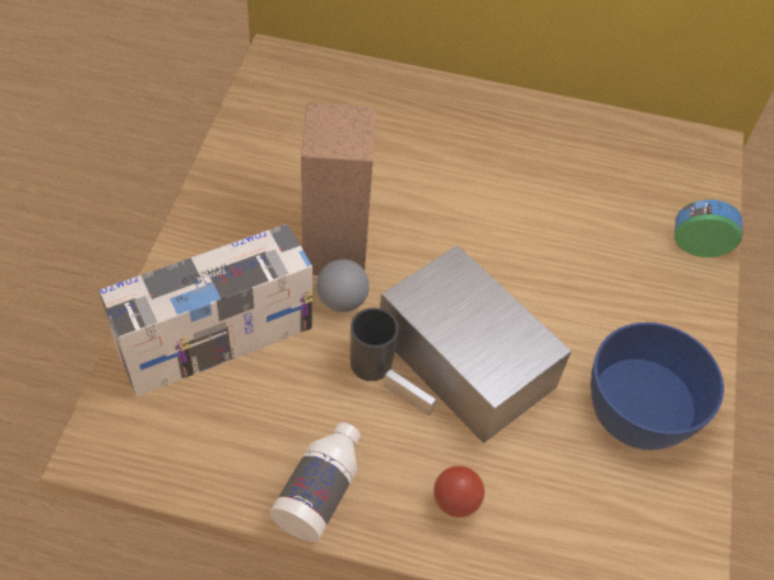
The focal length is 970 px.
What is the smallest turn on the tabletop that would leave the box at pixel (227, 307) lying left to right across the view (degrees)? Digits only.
28

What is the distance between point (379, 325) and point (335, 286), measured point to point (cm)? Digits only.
7.4

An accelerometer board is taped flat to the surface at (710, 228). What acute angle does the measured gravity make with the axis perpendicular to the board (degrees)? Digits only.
90

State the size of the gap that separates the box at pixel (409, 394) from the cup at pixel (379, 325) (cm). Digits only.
0.6

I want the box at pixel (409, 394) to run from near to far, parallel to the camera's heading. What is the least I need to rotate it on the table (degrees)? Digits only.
59

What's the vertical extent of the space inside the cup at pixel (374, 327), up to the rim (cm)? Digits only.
7.8

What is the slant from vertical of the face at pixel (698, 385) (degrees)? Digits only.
14

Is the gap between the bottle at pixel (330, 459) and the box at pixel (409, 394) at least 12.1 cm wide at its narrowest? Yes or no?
no

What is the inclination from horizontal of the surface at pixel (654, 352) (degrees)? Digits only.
75

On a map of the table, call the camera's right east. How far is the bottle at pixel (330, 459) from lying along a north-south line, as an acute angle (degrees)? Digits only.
21

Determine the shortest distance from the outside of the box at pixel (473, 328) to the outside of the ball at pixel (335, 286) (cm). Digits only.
3.2

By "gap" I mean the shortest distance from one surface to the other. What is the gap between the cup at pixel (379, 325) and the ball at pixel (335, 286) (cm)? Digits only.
3.9

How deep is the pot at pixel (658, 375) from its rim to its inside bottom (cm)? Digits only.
6.1

